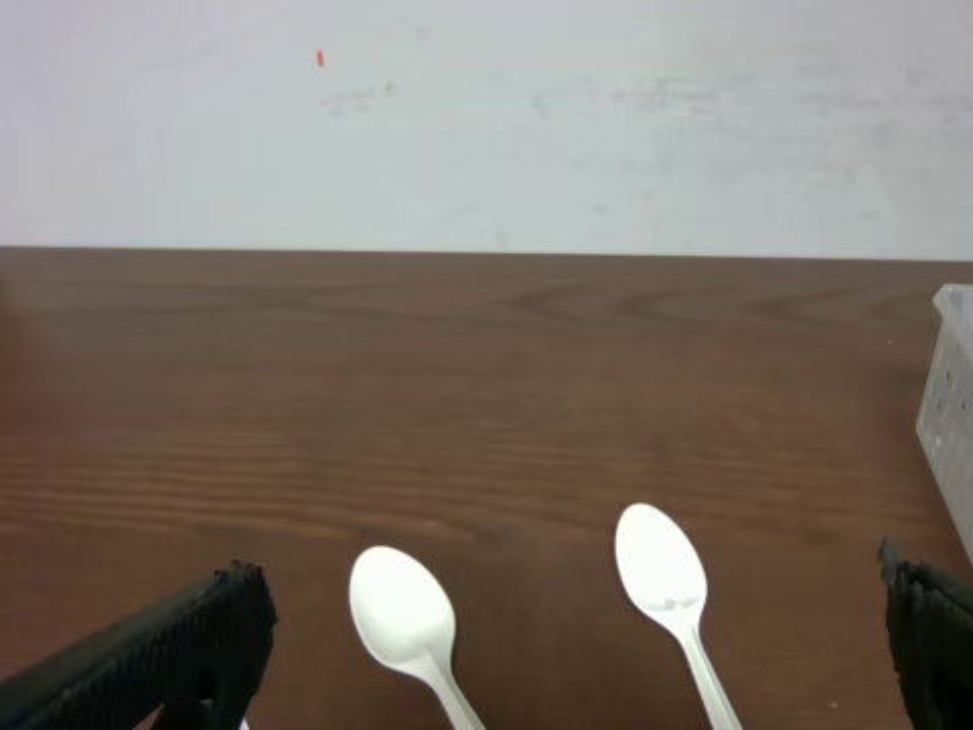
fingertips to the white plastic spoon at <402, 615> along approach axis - 0.13 m
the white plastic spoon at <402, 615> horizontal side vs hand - Left
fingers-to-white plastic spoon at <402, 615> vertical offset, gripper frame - 0.14 m down
